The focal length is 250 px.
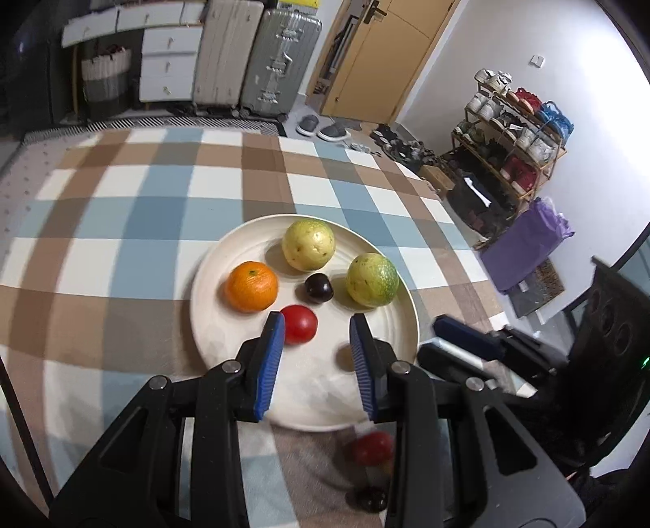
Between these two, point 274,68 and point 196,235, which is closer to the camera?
point 196,235

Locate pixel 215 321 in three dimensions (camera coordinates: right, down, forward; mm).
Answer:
(-79, 51, 176)

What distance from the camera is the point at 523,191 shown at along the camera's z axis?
1002 millimetres

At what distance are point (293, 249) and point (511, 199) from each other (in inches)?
62.34

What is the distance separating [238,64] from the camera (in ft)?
3.53

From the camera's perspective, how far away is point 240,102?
131.7cm

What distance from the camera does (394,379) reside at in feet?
0.24

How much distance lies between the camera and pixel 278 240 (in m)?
0.25

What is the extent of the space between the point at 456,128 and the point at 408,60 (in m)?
0.94

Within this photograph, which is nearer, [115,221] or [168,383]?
[168,383]

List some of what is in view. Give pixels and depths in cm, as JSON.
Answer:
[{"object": "yellow fruit", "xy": [309, 245], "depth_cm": 20.8}, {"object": "green fruit", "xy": [372, 280], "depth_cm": 20.9}, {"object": "red tomato", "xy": [299, 324], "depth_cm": 17.8}, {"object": "dark plum", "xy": [320, 287], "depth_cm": 21.3}, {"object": "shoe rack", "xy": [512, 134], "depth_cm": 95.2}, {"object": "cream plate", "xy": [228, 260], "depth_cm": 20.6}]

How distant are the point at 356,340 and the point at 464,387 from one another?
0.05m

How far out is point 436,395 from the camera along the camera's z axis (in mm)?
67

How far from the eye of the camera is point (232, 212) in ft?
0.87

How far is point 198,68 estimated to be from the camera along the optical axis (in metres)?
1.01

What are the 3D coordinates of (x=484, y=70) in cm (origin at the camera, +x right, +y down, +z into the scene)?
(107.0, -118.4, 100.1)

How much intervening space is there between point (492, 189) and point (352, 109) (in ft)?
4.31

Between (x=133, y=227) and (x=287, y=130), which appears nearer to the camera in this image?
(x=133, y=227)
